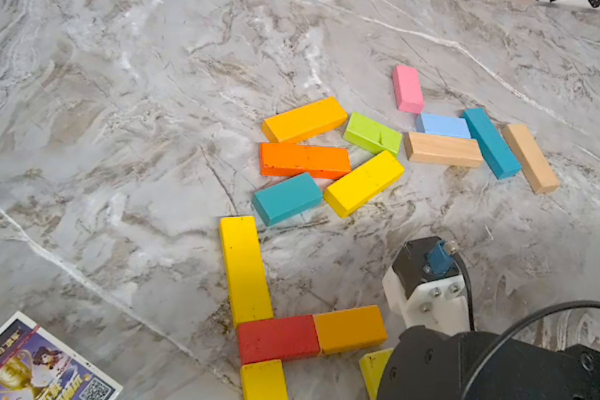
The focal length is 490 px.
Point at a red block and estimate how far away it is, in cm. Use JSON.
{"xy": [281, 337], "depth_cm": 37.8}
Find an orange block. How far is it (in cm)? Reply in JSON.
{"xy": [286, 158], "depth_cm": 46.9}
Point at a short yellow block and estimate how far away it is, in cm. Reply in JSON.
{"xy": [377, 173], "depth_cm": 49.3}
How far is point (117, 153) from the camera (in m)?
0.434
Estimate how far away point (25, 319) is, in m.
0.330
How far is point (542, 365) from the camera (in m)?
0.182
